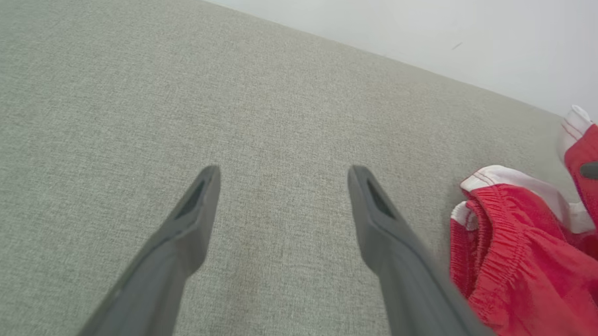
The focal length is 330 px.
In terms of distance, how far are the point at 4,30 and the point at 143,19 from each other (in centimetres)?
12.3

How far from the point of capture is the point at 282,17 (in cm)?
56.6

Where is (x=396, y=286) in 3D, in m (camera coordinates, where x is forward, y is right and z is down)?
(0.072, 0.021, 0.025)

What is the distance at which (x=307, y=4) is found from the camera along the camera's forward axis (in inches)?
21.63

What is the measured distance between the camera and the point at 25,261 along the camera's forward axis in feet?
0.517

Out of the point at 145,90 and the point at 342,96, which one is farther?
the point at 342,96

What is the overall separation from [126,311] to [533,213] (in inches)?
9.93

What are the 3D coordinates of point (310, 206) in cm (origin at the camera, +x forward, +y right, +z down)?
(22.6, 0.8, 2.7)

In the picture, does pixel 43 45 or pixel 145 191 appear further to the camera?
pixel 43 45

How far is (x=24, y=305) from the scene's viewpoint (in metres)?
0.148

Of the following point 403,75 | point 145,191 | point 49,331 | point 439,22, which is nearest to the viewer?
point 49,331

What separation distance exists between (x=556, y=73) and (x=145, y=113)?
30.11 inches

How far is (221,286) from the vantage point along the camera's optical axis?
0.595 feet

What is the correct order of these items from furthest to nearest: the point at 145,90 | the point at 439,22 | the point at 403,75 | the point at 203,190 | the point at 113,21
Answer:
1. the point at 439,22
2. the point at 403,75
3. the point at 113,21
4. the point at 145,90
5. the point at 203,190

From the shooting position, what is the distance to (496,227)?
0.698 feet

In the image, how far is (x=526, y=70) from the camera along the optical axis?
0.638 metres

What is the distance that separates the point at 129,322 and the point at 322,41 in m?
0.408

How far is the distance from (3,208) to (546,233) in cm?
33.4

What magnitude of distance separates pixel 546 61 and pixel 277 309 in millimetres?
719

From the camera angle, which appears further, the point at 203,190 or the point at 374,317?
the point at 374,317

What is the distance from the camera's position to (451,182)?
0.285m

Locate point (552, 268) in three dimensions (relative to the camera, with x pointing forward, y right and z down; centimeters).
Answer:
(20.6, 15.5, 6.2)

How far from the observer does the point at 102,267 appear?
16.7cm
